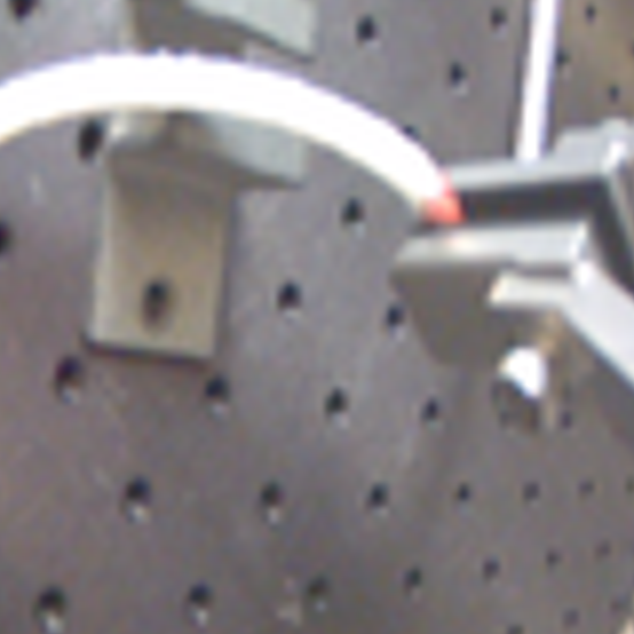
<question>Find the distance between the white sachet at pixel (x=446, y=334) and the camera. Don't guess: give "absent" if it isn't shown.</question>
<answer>absent</answer>
<question>Would you say the spot at pixel (x=368, y=630) lies more than 0.4 m from where the camera is? Yes or no?</question>
<answer>No.</answer>
<question>Give a pixel on any fixture, and its distance along the optical axis in m. Don't guess: give "absent" if it isn't shown.</question>
<answer>(x=186, y=162), 0.152 m</answer>
<question>Please compute the straight-line distance between the spot at pixel (x=138, y=51) and the spot at pixel (x=400, y=614).</question>
<answer>The distance from the spot at pixel (x=138, y=51) to the spot at pixel (x=400, y=614) is 0.130 m.</answer>
